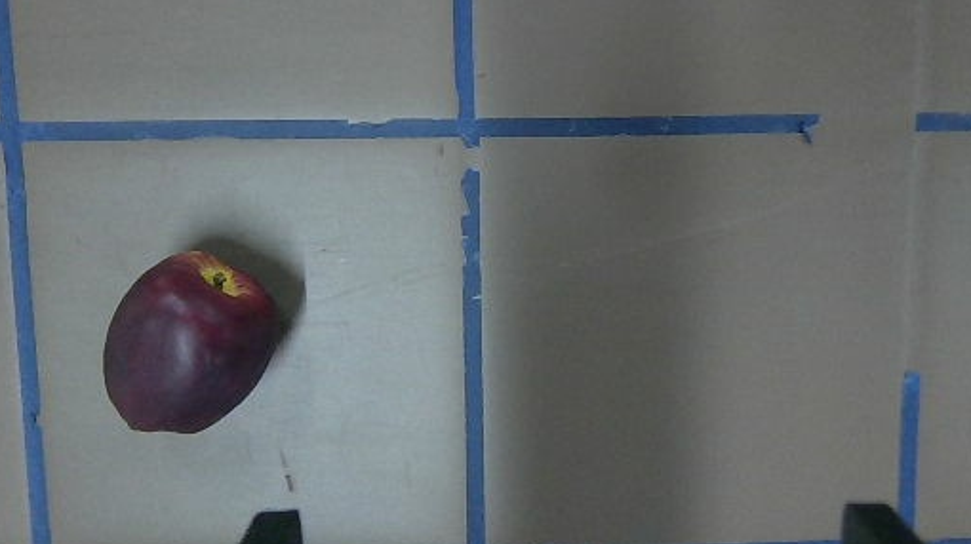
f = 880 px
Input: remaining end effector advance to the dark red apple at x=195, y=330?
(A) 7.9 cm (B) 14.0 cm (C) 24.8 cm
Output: C
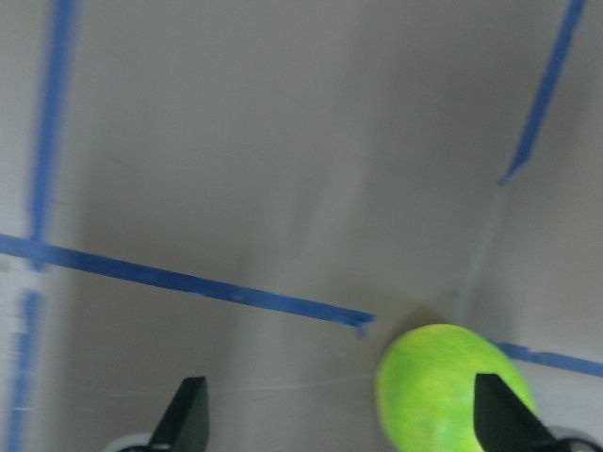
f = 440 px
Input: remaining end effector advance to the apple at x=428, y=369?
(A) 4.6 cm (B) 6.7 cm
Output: B
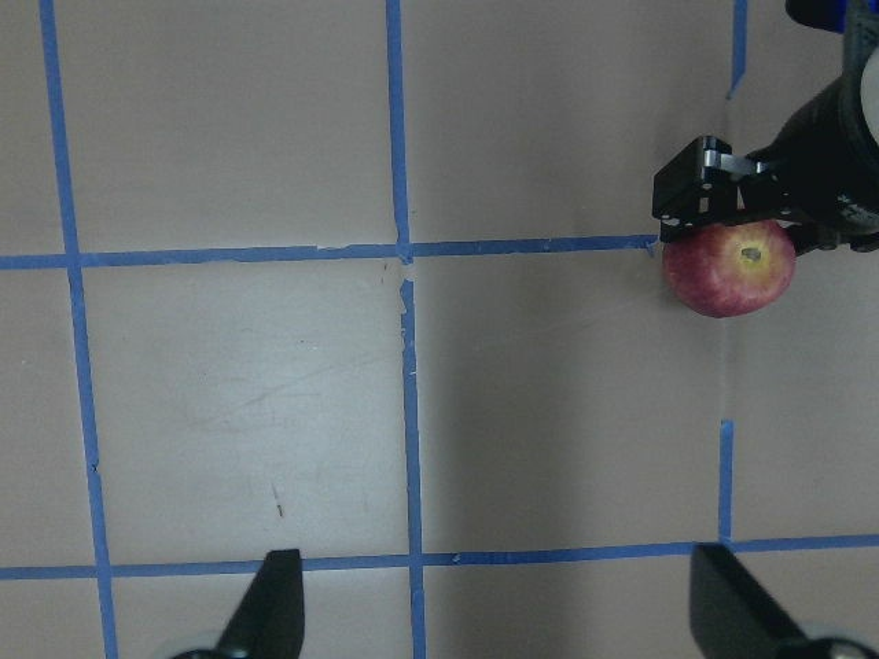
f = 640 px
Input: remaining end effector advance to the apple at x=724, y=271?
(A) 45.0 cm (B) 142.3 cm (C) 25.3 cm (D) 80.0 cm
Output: C
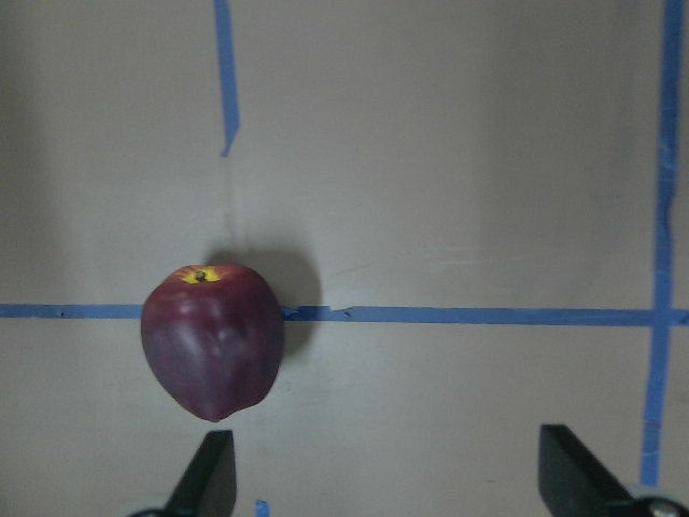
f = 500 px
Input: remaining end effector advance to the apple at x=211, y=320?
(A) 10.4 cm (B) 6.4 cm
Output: A
